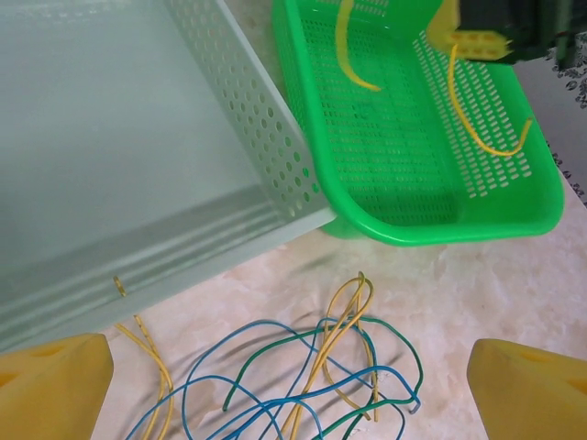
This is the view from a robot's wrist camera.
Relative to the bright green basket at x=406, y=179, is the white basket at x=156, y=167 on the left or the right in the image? left
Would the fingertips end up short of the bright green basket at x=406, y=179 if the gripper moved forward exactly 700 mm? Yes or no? no
